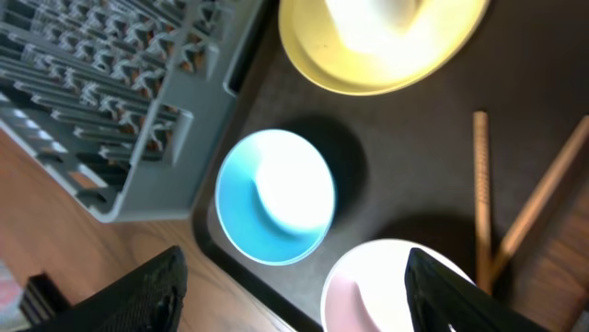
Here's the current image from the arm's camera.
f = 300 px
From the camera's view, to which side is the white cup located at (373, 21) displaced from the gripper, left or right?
right
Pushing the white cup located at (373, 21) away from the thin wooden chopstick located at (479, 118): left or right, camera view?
left
